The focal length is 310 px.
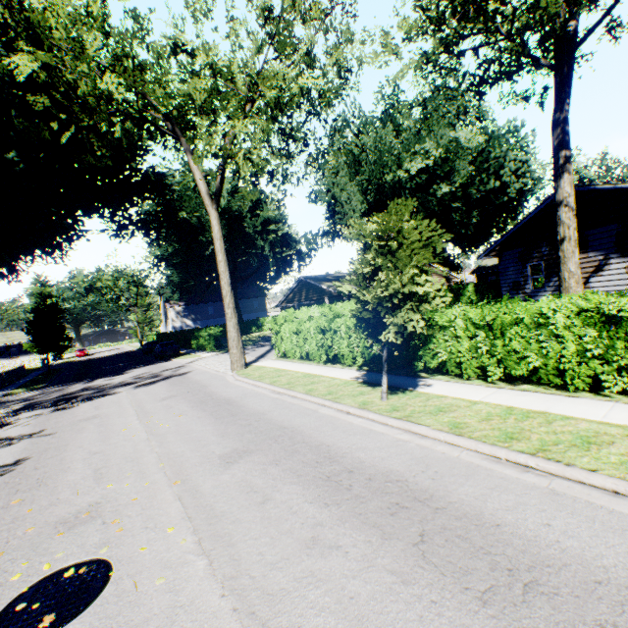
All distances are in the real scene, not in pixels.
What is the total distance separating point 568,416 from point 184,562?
6.95m

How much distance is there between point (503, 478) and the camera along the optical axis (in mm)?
4656

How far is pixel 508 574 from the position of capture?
3.12 meters

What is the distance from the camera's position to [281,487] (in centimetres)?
527

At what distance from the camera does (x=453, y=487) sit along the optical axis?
182 inches

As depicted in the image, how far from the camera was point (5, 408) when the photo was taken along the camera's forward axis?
1616 cm

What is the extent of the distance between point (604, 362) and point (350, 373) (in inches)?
295

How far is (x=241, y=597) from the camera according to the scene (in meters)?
3.30

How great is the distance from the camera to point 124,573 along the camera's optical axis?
3873 mm

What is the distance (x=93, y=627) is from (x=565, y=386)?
9.93 m

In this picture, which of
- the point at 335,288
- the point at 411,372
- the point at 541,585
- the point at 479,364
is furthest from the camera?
the point at 335,288

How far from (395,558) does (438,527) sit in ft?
2.39

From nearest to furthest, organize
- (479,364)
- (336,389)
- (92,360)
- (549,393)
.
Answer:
(549,393) < (479,364) < (336,389) < (92,360)

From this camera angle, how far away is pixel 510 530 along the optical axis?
12.0 feet

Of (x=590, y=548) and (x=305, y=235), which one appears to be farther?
(x=305, y=235)

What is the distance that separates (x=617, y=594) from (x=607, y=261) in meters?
15.4

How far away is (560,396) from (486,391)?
1541 mm

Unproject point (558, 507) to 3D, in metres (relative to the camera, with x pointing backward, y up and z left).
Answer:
(-3.92, -2.42, -3.05)

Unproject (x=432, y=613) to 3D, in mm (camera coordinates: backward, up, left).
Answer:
(-2850, -2720, -1073)

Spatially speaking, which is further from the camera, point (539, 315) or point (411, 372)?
point (411, 372)

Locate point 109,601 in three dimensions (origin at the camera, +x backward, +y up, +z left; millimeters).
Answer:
(-3490, -3201, 2274)

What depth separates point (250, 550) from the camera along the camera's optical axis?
3938 millimetres

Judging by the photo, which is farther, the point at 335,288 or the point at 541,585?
the point at 335,288
